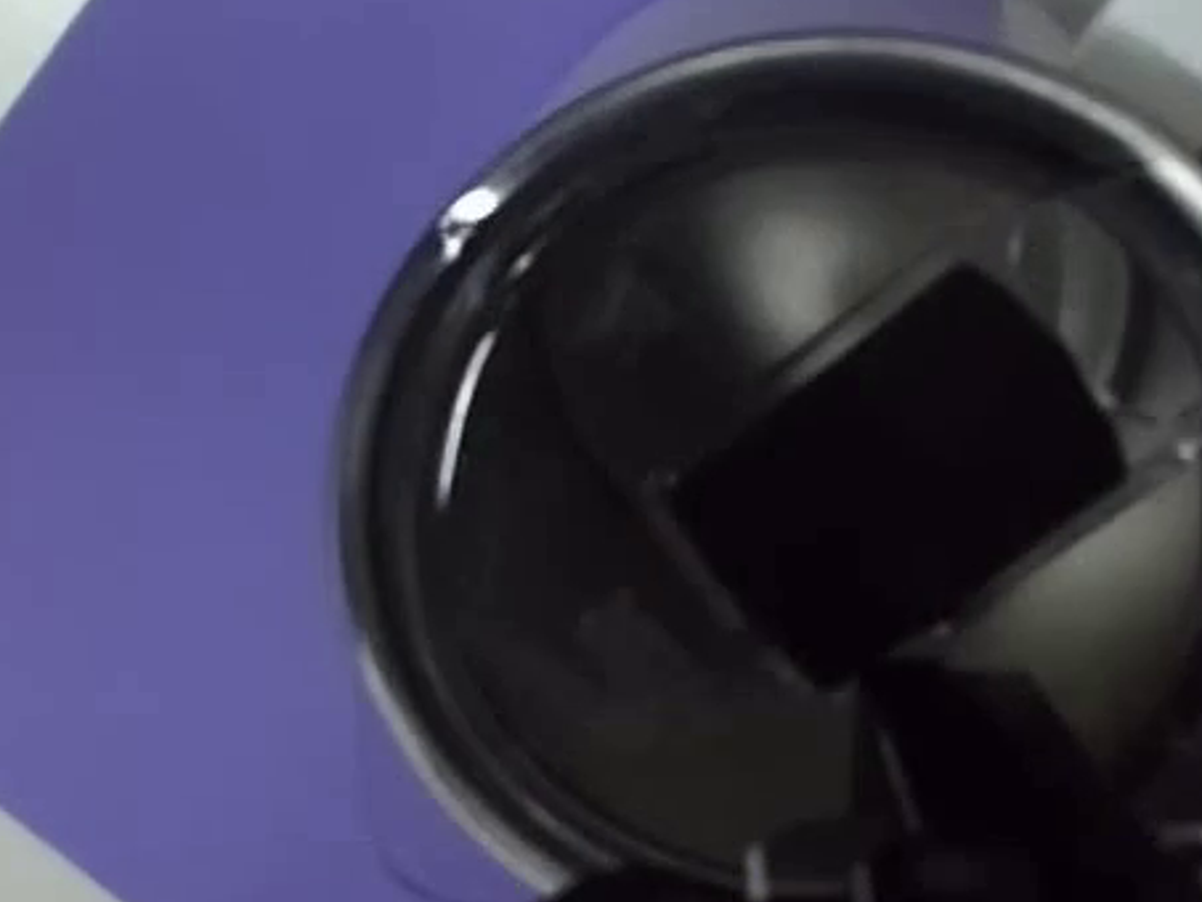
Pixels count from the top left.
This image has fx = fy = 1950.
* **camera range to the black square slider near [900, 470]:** 16.7 cm
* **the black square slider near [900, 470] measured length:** 3.6 cm
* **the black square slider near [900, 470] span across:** 2.4 cm
